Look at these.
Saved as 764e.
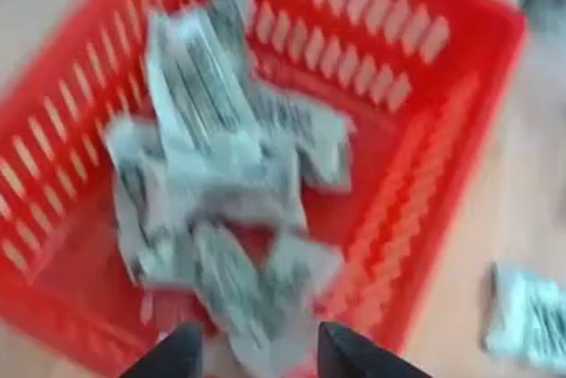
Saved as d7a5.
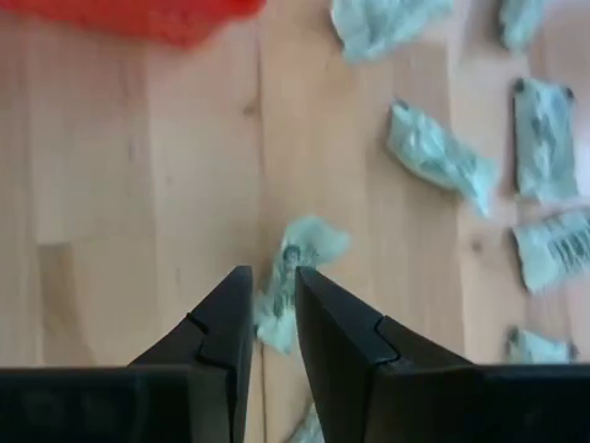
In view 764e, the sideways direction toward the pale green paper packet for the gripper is right.
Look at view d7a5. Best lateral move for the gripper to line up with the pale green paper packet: right.
